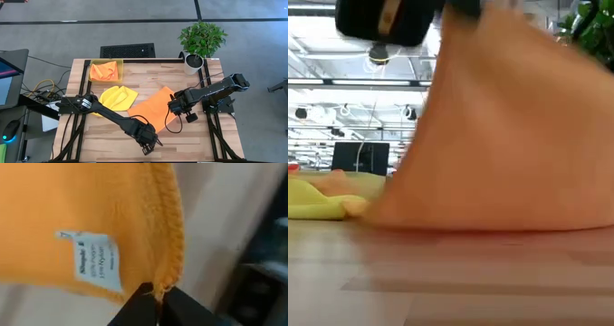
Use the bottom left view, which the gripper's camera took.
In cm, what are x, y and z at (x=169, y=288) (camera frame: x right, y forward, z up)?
(0.8, 9.9, -1.4)

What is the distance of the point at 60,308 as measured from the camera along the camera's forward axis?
199 mm

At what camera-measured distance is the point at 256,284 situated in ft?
0.736

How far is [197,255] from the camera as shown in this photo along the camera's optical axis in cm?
22.9

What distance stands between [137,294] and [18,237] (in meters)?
0.107

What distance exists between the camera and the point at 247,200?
0.770 ft

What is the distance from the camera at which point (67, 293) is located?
0.650 ft

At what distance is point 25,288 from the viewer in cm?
18.7

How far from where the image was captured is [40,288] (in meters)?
0.190

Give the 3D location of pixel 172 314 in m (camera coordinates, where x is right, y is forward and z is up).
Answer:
(0.007, 0.082, -0.018)

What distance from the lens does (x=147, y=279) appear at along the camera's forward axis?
0.120 m

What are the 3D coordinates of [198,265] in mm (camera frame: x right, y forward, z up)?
(39, 231, -15)

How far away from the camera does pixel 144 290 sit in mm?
98

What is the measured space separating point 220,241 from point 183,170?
6.0 cm

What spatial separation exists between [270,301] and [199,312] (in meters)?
0.152

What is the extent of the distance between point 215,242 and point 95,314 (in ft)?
0.328
